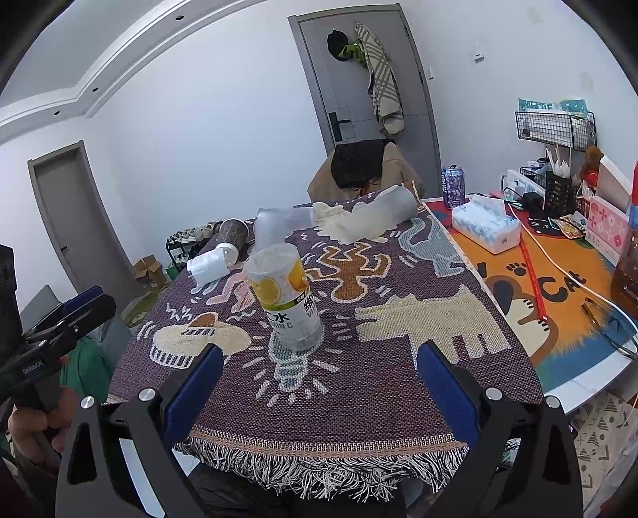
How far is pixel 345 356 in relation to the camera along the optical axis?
29.1cm

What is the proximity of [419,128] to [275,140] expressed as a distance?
1147 mm

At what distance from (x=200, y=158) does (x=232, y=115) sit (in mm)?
475

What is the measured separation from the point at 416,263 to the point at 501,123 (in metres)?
0.997

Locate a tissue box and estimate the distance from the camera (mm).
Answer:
(484, 227), 382 mm

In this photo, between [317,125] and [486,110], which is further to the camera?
[317,125]

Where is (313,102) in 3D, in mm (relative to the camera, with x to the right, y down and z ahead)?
(-44, -1300, 1536)

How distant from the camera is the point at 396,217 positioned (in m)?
0.540

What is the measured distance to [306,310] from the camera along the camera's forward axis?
0.283 metres

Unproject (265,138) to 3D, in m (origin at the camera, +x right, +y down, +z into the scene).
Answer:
(-0.425, -1.078, 1.714)

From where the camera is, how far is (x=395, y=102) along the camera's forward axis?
1.346 metres

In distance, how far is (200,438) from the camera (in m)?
0.219

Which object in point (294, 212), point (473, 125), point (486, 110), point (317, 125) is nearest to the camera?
point (294, 212)

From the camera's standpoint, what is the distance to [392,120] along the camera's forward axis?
4.742 ft

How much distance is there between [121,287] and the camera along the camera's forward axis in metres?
2.213

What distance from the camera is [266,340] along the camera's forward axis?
1.136ft

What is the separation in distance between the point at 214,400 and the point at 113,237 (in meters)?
2.963

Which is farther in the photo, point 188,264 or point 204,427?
point 188,264
